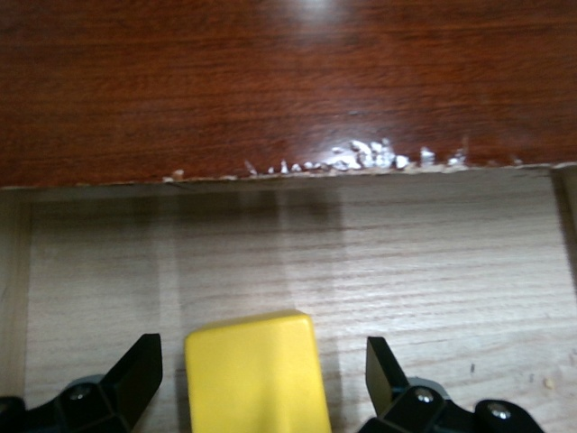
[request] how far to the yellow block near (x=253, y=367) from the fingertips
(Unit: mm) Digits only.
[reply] 32
